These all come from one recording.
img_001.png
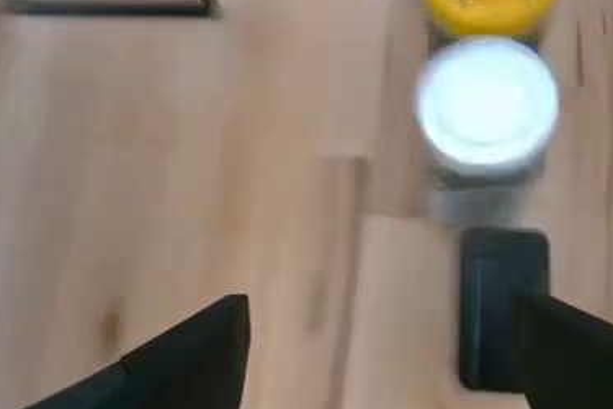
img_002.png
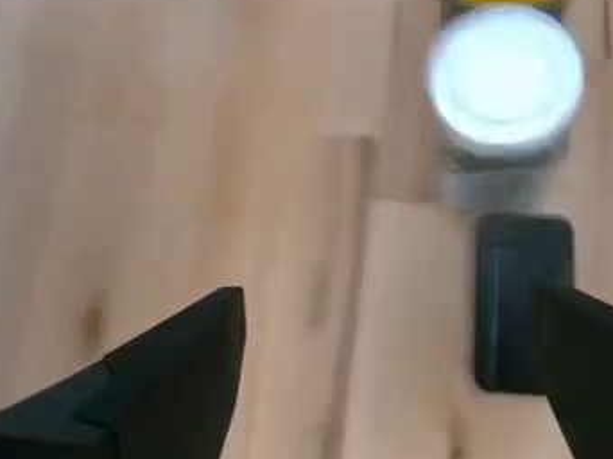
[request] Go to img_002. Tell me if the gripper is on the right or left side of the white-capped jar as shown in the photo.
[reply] Left
